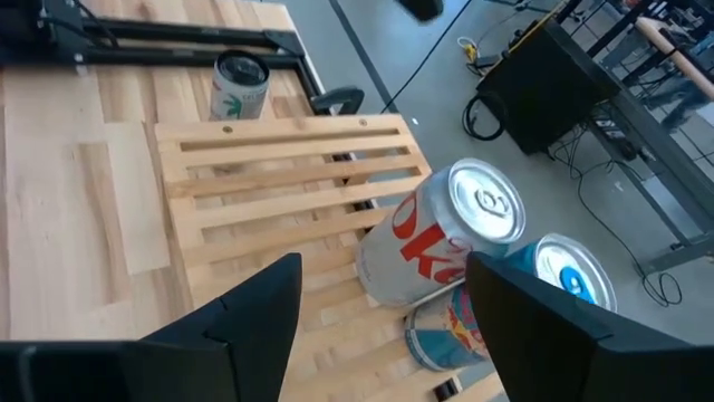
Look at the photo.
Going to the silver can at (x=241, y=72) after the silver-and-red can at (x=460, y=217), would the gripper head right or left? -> Left.
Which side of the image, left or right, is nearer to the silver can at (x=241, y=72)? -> Left.
